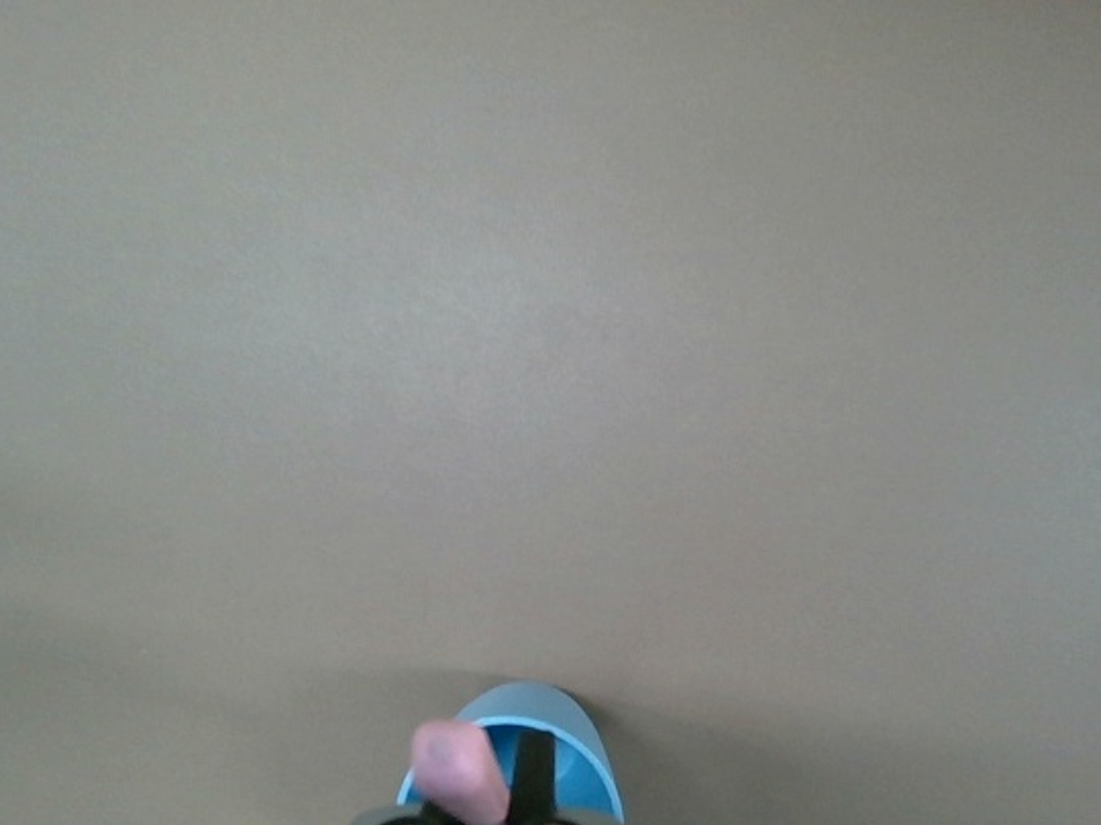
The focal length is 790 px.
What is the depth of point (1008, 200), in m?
0.364
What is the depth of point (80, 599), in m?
0.375
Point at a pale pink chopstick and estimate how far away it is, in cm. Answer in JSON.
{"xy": [459, 777], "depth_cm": 13.6}
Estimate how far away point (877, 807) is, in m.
0.367
